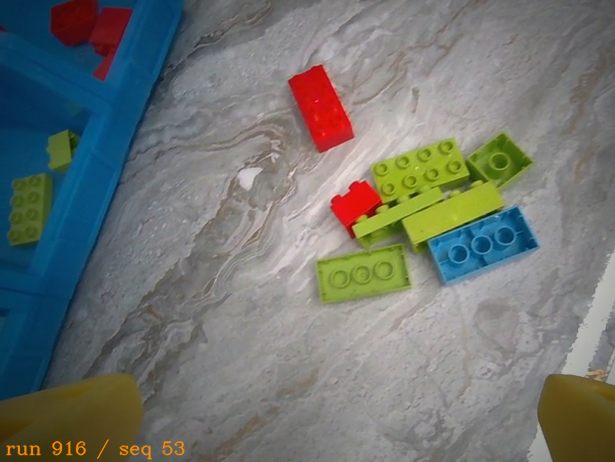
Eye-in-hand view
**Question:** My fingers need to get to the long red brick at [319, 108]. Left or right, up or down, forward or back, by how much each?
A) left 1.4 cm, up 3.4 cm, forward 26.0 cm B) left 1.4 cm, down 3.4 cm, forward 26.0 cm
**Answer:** A) left 1.4 cm, up 3.4 cm, forward 26.0 cm

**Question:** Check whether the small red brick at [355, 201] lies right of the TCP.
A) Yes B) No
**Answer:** A) Yes

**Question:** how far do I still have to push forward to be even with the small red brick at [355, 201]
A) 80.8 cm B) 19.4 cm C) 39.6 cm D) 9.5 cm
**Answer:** B) 19.4 cm

